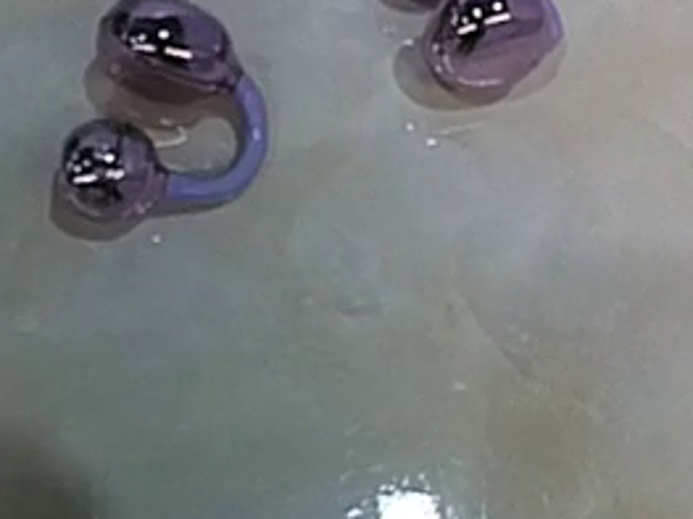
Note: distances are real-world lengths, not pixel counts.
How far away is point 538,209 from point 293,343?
0.040m

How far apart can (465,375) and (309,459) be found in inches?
0.90

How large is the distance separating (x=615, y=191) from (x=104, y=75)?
2.92 inches

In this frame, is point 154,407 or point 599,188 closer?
point 154,407

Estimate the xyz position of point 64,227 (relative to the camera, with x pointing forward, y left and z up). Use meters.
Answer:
(0.112, 0.036, 0.004)

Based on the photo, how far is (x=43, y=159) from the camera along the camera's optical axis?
0.114m

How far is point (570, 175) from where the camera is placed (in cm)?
12.7

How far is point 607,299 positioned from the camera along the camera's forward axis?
12.1 cm

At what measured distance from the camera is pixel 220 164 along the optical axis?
0.386 ft

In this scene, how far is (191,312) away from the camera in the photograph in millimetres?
110

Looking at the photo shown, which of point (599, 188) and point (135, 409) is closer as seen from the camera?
point (135, 409)

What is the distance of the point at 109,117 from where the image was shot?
0.386ft

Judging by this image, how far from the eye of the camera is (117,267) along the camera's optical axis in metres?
0.111

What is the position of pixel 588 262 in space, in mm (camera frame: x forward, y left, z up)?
(122, -34, 0)

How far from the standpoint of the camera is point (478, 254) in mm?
120

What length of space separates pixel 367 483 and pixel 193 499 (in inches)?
0.83

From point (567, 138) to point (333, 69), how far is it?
0.035m

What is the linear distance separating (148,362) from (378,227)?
0.114ft

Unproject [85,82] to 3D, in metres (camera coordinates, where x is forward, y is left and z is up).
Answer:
(0.119, 0.035, 0.025)

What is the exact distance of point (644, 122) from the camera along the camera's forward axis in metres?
0.132
